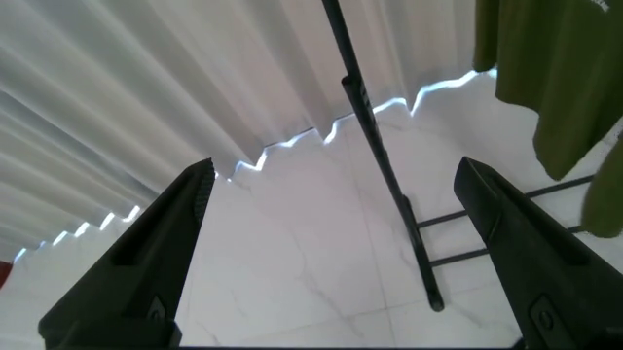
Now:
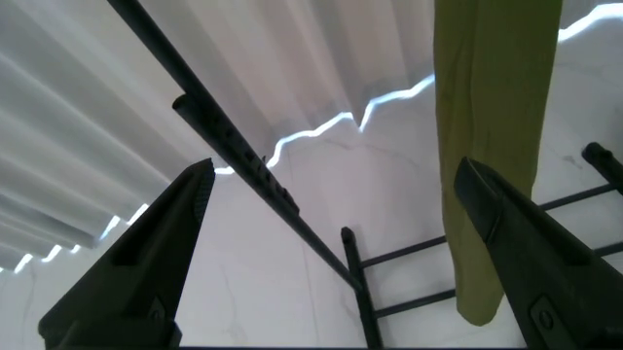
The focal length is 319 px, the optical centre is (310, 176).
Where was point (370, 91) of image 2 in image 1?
[422, 80]
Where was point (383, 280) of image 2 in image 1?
[437, 238]
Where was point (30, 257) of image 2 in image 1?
[113, 215]
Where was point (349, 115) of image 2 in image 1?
[402, 100]
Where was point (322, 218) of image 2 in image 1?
[380, 188]
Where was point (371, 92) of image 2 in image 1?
[423, 80]
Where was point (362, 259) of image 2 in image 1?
[418, 221]
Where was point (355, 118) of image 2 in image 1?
[408, 103]
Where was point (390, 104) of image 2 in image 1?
[439, 92]
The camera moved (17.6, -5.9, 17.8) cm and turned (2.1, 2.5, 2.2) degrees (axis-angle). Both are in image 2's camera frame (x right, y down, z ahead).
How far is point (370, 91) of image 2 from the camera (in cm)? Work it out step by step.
Same point in image 1: (422, 80)
Lens distortion: small
Without the rotation = (422, 80) rotated by (-2.1, -2.5, -2.2) degrees = (402, 90)
Disparity in x = 402 - 370 = 32 px
Pixels from centre = 402 - 310 = 92 px
Depth = (focal length × move right - pixels from centre × move ahead) / disparity = (319 × 17.6 - 92 × 17.8) / 32 = (5614.4 - 1637.6) / 32 = 3976.8 / 32 = 124.3 cm
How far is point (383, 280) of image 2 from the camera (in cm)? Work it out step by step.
Same point in image 1: (437, 238)
Lens distortion: small
Without the rotation = (437, 238) rotated by (-2.1, -2.5, -2.2) degrees = (424, 244)
Disparity in x = 424 - 383 = 41 px
Pixels from centre = 424 - 310 = 114 px
Depth = (focal length × move right - pixels from centre × move ahead) / disparity = (319 × 17.6 - 114 × 17.8) / 41 = (5614.4 - 2029.2) / 41 = 3585.2 / 41 = 87.4 cm
